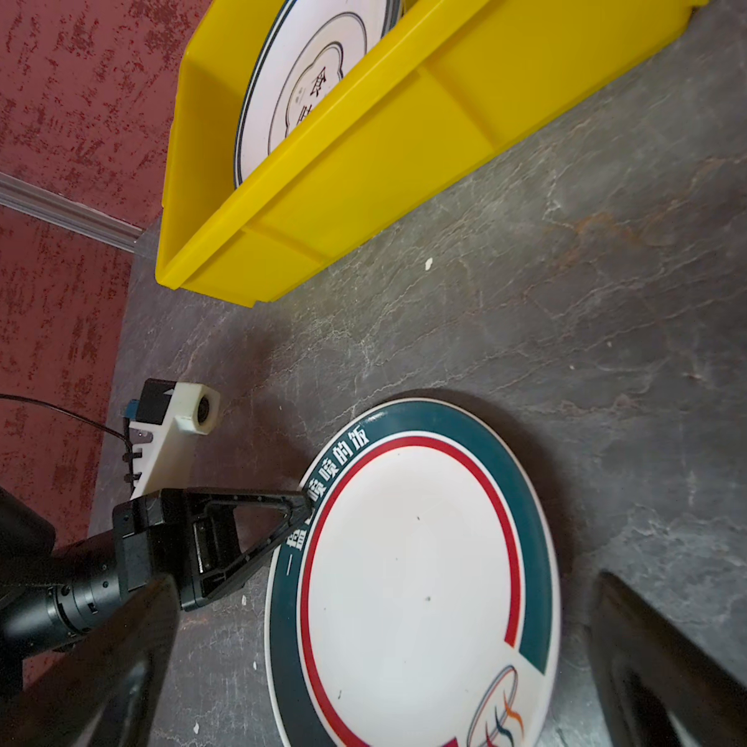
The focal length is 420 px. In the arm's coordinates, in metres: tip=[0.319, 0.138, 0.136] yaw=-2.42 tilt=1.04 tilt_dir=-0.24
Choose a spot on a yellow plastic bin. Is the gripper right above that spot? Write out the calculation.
Yellow plastic bin: at (480, 68)
Going straight down, the gripper lands at: (579, 565)
Gap right in the image: about 0.009 m (measured parallel to the ground, though from here the point appears left of the landing spot)
Gap up in the image: about 0.198 m
Image right, in the arm's axes = (cos(yaw), sin(yaw)) = (cos(-2.42), sin(-2.42)) = (-0.751, -0.661)
Image up, in the arm's axes = (-sin(yaw), cos(yaw)) = (0.661, -0.751)
Move = gap right * image right + gap up * image up = 0.009 * (-0.751, -0.661) + 0.198 * (0.661, -0.751) = (0.124, -0.155) m
New position = tip + move = (0.319, 0.138) + (0.124, -0.155) = (0.443, -0.017) m
Length of the move = sqrt(0.124^2 + (-0.155)^2) = 0.198 m
Lined up (within 0.02 m)? 0.198 >= 0.02, so no
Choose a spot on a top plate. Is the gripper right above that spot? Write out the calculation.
Top plate: at (413, 592)
Going straight down, the gripper lands at: (579, 565)
Gap right in the image: about -0.086 m
Gap up in the image: about -0.019 m
Image right, in the arm's axes = (cos(yaw), sin(yaw)) = (cos(-2.42), sin(-2.42)) = (-0.751, -0.661)
Image up, in the arm's axes = (-sin(yaw), cos(yaw)) = (0.661, -0.751)
Move = gap right * image right + gap up * image up = -0.086 * (-0.751, -0.661) + (-0.019) * (0.661, -0.751) = (0.052, 0.071) m
New position = tip + move = (0.319, 0.138) + (0.052, 0.071) = (0.371, 0.209) m
Length of the move = sqrt(0.052^2 + 0.071^2) = 0.088 m
Lined up (within 0.02 m)? 0.088 >= 0.02, so no
